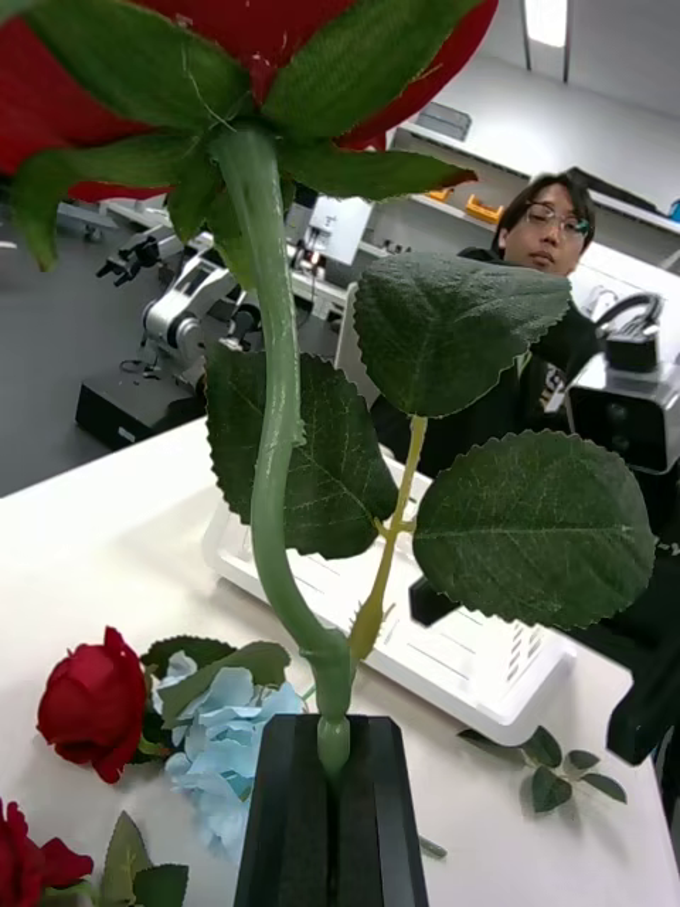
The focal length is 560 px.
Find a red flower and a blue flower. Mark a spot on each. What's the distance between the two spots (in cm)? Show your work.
Red flower: at (99, 706), depth ~ 35.4 cm
Blue flower: at (220, 739), depth ~ 33.0 cm
Gap in the image plane ~ 8.3 cm
Depth gap = 35.4 - 33.0 = 2.4 cm
Distance = sqrt(gap in the image plane**2 + depth gap**2) = sqrt(8.3**2 + 2.4**2) = 8.6 cm
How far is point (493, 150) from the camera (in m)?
4.98
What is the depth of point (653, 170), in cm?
468.5
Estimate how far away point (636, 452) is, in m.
0.23
